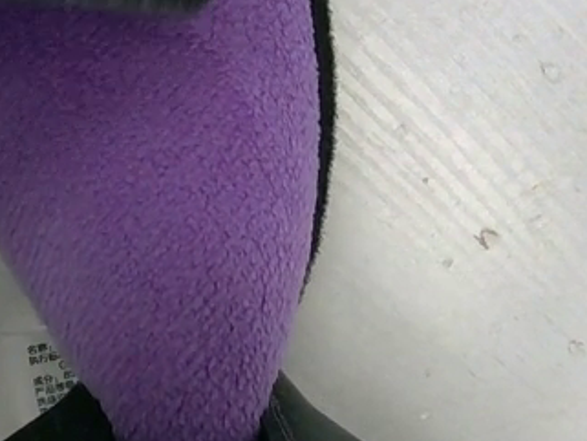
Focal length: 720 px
[request] Find the depth of the point at (x=46, y=304). In millimetres, please.
[reply] The point at (x=46, y=304) lies at roughly 108 mm from the camera.
[request] Please tell me the depth of the point at (x=61, y=308) as seen from the camera. In millimetres, please.
[reply] Relative to the camera, the point at (x=61, y=308) sits at a depth of 106 mm.
[request] Which is at a greater distance from the camera, the point at (x=516, y=90) or the point at (x=242, y=337)?
[reply] Comparing how far the point at (x=516, y=90) and the point at (x=242, y=337) are from the camera, the farther is the point at (x=516, y=90).
[request] From this vantage point, how far off is the point at (x=273, y=344)? In millimetres, please.
[reply] From the lens, the point at (x=273, y=344) is about 114 mm away.
[request] What's the camera's distance to the point at (x=68, y=299)? In millimetres, please.
[reply] The distance from the camera to the point at (x=68, y=299) is 106 mm.
[request] Where along the depth axis is the point at (x=128, y=293), counting from the camera? In millimetres, please.
[reply] The image puts the point at (x=128, y=293) at a depth of 104 mm.
